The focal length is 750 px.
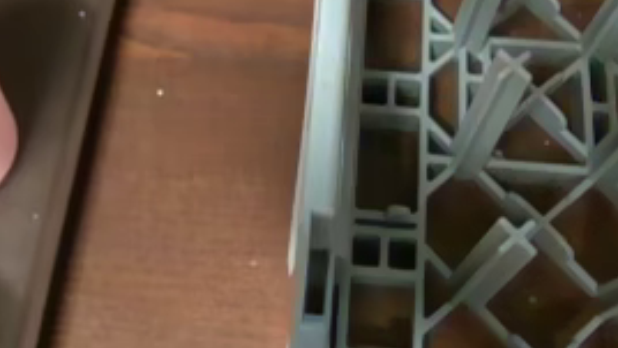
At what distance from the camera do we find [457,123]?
30.8 cm

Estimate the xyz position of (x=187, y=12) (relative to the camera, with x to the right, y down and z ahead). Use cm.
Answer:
(-5.6, -7.5, 34.1)

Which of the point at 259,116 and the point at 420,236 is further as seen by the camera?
the point at 259,116

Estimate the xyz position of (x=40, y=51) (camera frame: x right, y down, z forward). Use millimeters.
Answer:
(-122, -56, 332)

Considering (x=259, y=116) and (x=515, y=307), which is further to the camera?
(x=259, y=116)

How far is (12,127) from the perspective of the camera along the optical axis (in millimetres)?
308

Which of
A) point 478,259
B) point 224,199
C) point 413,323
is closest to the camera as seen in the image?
point 478,259

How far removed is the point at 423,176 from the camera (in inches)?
11.63

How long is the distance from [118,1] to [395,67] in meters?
0.13

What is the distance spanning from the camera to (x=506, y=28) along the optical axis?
0.33 metres

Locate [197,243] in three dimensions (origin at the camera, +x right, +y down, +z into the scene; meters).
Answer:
(-0.046, 0.028, 0.303)

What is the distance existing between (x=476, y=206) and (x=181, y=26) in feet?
0.50

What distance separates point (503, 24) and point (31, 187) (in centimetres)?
21.4

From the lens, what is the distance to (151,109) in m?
0.32

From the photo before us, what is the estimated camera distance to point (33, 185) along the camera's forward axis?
309 mm

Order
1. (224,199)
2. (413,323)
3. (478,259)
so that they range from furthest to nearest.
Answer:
(224,199) > (413,323) > (478,259)

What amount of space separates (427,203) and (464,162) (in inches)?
0.87

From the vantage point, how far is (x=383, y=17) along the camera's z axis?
1.081ft

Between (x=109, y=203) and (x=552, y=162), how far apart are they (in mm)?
180

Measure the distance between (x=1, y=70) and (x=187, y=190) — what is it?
105mm

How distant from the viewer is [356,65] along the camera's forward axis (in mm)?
284

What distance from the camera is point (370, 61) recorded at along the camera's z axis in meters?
0.32

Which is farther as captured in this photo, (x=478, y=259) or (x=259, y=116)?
(x=259, y=116)
